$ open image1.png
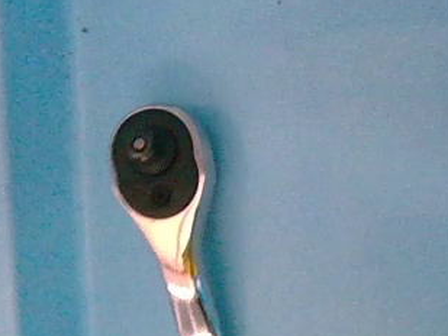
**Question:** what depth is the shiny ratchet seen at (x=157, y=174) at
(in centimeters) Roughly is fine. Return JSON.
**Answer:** {"result_cm": 15}

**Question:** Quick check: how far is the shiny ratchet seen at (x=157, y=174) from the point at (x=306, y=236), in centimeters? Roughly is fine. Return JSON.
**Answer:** {"result_cm": 4}

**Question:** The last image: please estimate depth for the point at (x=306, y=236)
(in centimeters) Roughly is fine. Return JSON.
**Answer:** {"result_cm": 15}

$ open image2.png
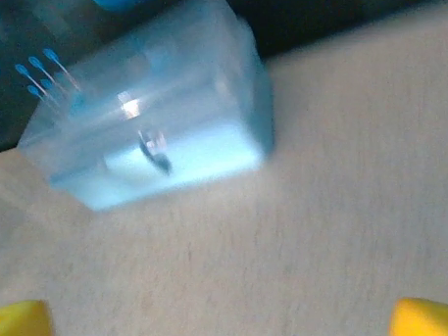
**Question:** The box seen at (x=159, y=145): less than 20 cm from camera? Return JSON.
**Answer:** {"result": false}

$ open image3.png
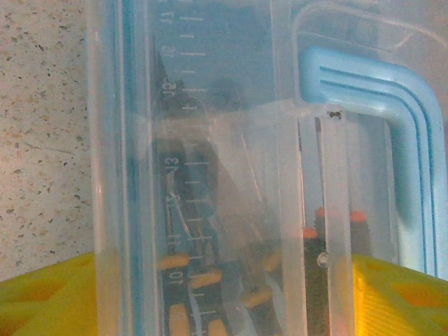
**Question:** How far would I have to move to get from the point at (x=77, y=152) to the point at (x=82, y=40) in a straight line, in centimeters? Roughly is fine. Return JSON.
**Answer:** {"result_cm": 7}

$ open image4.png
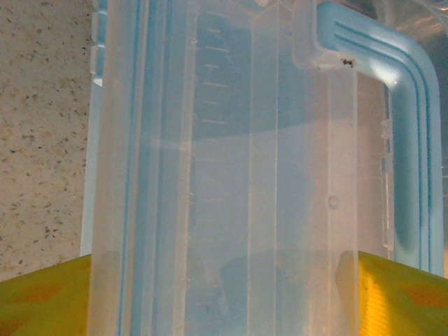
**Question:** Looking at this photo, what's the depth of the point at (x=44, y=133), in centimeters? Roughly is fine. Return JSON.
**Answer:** {"result_cm": 16}

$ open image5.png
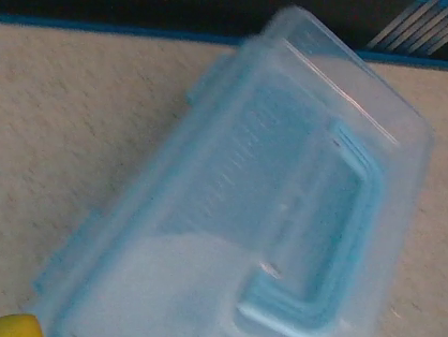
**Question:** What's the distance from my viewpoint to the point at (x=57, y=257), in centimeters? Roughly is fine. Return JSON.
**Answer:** {"result_cm": 27}

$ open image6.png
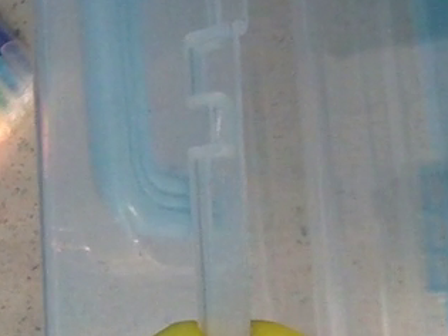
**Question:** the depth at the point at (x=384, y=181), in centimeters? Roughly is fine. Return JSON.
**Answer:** {"result_cm": 29}

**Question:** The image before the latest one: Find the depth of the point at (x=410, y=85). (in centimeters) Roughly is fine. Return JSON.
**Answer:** {"result_cm": 51}

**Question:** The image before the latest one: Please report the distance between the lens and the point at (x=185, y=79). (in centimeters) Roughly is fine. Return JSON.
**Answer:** {"result_cm": 37}

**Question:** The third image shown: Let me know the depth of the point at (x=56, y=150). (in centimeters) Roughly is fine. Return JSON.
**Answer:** {"result_cm": 17}

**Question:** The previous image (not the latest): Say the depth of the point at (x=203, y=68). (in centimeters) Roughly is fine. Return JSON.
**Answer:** {"result_cm": 38}

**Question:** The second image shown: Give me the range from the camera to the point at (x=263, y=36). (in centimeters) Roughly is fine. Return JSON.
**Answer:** {"result_cm": 49}

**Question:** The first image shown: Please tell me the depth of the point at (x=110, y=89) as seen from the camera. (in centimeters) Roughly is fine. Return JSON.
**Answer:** {"result_cm": 17}

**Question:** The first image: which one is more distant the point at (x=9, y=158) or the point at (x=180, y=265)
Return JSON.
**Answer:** {"result": "point at (x=9, y=158)"}

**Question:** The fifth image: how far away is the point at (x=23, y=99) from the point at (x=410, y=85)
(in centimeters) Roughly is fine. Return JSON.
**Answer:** {"result_cm": 43}

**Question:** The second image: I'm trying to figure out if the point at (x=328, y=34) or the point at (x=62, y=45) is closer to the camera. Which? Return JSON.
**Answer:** {"result": "point at (x=328, y=34)"}

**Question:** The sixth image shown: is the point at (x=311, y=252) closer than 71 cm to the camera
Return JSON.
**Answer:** {"result": true}

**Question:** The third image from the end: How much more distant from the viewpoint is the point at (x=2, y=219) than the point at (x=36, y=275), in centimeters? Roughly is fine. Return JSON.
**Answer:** {"result_cm": 7}

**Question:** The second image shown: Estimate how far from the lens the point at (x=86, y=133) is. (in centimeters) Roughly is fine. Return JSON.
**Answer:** {"result_cm": 39}

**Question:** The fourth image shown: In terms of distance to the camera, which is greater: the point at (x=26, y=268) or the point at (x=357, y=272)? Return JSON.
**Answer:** {"result": "point at (x=26, y=268)"}

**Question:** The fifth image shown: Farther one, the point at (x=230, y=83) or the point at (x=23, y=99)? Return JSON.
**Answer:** {"result": "point at (x=23, y=99)"}

